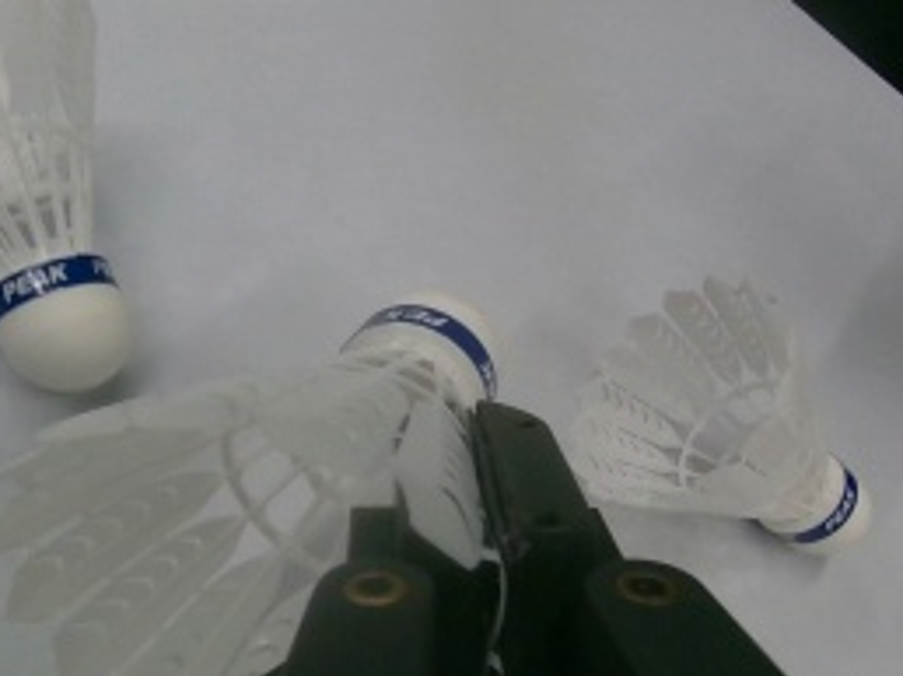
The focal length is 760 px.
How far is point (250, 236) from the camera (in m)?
0.197
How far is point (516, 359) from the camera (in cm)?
21.0
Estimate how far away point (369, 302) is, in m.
0.201
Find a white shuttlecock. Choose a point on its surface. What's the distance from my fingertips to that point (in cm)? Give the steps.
Where the fingertips would meet: pixel (458, 463), depth ≈ 11.2 cm
White shuttlecock: pixel (694, 439), depth ≈ 21.3 cm
Ahead = object depth − fingertip depth = 21.3 − 11.2 = 10.1 cm
Right of the fingertips ≈ 7.6 cm
Down from the fingertips ≈ -0.1 cm
Distance = √(ahead² + right² + down²) = √(10.1² + 7.6² + (-0.1)²) = 12.6 cm
